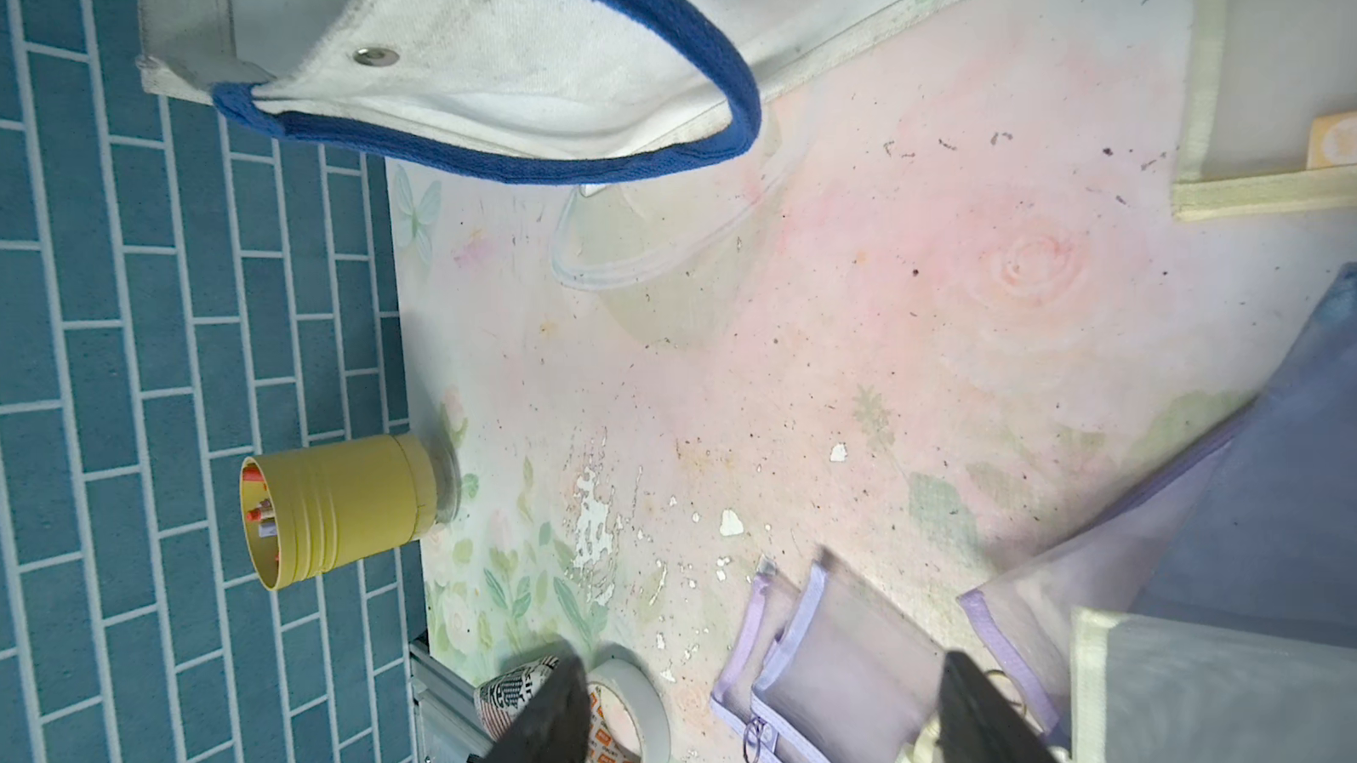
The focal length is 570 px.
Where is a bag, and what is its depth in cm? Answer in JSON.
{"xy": [545, 11], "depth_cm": 18.2}
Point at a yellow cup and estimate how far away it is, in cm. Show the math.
Location: (352, 497)
Edges: (326, 444), (354, 559)
Size in pixels = sqrt((354 - 326)^2 + (559 - 444)^2) = 118 px
Physical size: about 10.5 cm
Distance = focal length * physical size / size in pixels = 570 * 10.5 / 118 = 50.7 cm
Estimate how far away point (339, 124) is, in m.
0.231
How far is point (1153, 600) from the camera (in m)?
0.214
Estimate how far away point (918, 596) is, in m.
0.315
